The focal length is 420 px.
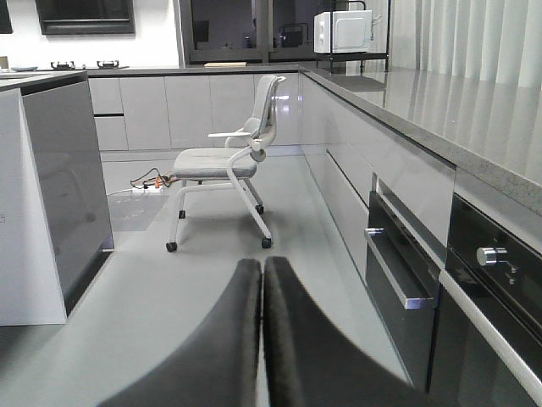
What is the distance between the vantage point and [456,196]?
831 mm

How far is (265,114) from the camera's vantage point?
83.33 inches

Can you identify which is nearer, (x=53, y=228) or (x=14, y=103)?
(x=14, y=103)

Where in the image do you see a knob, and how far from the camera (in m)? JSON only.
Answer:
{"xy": [490, 255], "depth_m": 0.719}

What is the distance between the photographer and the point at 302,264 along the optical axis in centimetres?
201.6

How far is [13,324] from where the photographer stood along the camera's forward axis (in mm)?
1646

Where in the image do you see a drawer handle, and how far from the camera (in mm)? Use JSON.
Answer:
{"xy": [389, 270], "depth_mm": 1234}

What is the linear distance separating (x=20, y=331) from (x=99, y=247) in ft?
1.77

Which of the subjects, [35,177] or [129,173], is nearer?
[35,177]

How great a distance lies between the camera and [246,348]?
7.4 cm

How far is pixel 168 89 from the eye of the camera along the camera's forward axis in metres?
3.85

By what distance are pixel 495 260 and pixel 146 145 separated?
368.2cm

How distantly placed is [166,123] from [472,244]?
3.49 metres

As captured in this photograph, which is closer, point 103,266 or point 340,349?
point 340,349

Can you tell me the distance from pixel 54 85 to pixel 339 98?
1.20 m

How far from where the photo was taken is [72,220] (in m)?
1.76

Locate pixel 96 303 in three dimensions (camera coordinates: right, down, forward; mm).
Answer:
(-681, 498, 1752)

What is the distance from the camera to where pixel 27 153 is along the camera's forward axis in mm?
1436

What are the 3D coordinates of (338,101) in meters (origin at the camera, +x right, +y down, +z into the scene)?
(0.359, -0.384, 1.957)
